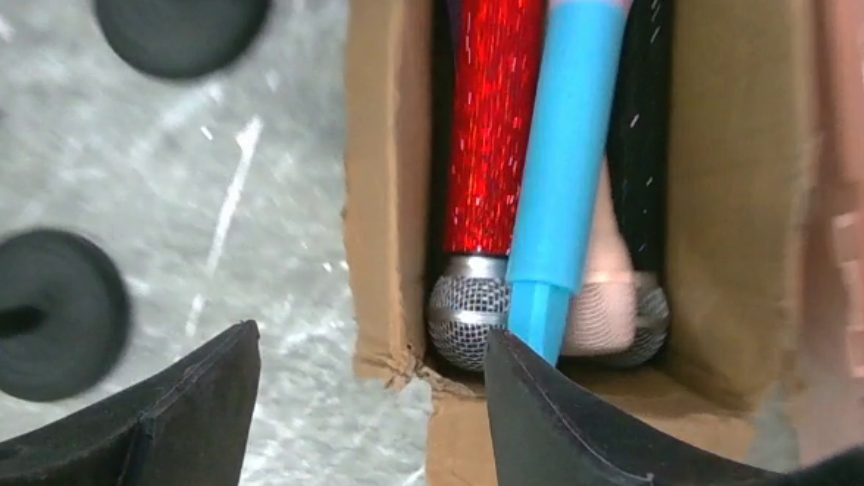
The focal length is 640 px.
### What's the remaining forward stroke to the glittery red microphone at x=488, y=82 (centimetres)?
16.8 centimetres.

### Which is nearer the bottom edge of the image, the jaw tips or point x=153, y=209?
The jaw tips.

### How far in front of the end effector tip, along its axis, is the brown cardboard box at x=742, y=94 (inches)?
5.7 inches.

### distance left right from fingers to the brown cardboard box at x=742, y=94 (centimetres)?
Right: 15.2 centimetres.

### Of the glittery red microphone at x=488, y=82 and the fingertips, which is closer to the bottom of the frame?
The fingertips.

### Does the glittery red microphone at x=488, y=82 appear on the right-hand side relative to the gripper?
Yes.

